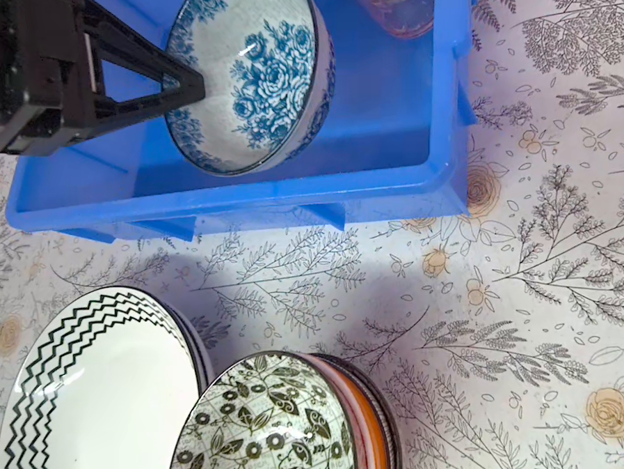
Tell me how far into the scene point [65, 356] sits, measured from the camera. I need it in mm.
About 455mm from the camera.

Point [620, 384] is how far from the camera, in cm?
I'd say 24.4cm.

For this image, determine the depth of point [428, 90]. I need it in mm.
Its depth is about 356mm.

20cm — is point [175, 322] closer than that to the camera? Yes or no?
No.

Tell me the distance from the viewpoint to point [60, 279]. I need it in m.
It's about 0.544m away.

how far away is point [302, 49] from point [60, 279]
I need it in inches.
Somewhere around 14.7in.

